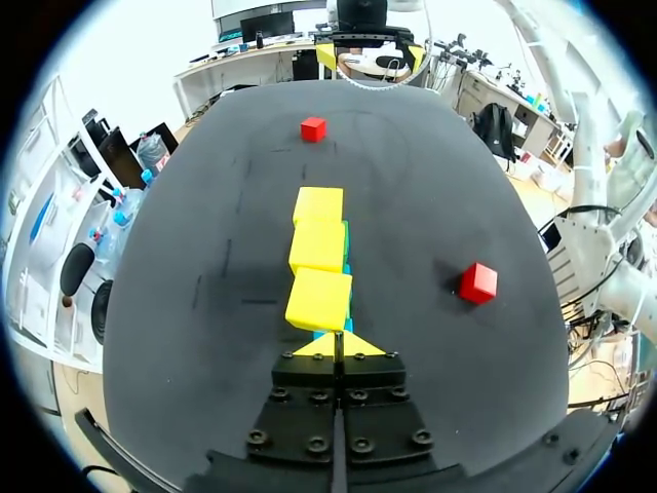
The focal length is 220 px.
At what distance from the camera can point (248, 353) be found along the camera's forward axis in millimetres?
172

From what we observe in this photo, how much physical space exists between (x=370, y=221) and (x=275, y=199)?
12.0 cm

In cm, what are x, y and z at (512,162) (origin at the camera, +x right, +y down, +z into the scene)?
(152.5, -77.3, 131.3)

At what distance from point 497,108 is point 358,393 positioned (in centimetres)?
200.3

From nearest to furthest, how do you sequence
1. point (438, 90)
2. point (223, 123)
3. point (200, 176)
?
point (200, 176) < point (223, 123) < point (438, 90)

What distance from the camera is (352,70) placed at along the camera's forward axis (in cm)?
158.4

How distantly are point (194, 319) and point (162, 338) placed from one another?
0.05 m

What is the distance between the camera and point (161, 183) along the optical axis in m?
0.28

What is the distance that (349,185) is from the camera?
0.27 m

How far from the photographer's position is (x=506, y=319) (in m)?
0.19

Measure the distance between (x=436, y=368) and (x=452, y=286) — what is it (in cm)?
9.0

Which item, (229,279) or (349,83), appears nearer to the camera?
(229,279)

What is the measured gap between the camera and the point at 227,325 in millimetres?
184

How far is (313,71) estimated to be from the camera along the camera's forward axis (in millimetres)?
1648

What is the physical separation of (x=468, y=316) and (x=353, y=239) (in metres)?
0.15

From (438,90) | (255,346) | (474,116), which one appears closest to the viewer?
(255,346)

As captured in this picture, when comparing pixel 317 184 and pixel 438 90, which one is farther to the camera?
pixel 438 90

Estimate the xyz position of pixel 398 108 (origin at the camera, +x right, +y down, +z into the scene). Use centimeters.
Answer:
(13.9, -33.0, 40.7)

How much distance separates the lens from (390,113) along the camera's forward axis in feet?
1.27

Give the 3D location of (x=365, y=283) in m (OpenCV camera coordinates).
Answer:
(0.027, 0.032, 0.210)

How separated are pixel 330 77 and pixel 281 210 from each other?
100.29 inches

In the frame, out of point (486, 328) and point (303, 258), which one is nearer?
point (303, 258)

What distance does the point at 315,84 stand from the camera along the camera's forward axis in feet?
1.55
